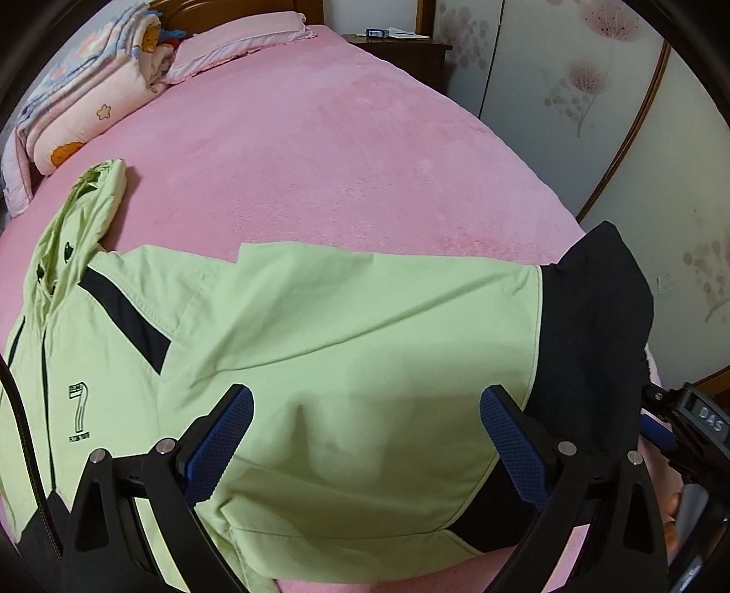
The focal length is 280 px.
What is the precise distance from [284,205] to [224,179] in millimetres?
104

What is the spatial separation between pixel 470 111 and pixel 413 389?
1476mm

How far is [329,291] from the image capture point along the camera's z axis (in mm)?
174

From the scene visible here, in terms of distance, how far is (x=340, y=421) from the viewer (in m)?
0.14

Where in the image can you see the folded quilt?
(77, 105)

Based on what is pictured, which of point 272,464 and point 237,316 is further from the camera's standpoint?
point 237,316

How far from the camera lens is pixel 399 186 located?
24.9 centimetres

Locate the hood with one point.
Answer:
(82,214)

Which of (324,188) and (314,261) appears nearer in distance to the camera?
(314,261)

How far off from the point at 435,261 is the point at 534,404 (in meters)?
0.12

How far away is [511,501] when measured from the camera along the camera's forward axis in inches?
4.40

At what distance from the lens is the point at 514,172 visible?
0.27m

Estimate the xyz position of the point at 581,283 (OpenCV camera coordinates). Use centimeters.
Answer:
(15.4, -1.7, 15.5)

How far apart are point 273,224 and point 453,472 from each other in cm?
23.1

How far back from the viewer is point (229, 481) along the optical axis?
120 mm

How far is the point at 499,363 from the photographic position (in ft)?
0.51

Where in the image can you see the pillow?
[237,41]

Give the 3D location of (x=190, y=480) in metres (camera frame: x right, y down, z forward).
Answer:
(-0.049, 0.049, 0.057)

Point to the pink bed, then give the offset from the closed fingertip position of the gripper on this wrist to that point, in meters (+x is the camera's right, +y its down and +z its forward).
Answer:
(319, 159), offset (-0.048, -0.195, 0.143)

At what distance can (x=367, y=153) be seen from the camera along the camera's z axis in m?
0.28

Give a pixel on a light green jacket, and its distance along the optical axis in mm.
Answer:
(319, 346), 160 mm

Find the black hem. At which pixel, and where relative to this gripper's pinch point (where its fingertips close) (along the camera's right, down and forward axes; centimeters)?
[593, 329], offset (14.7, -2.1, 0.4)

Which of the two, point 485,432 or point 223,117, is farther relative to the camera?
point 223,117
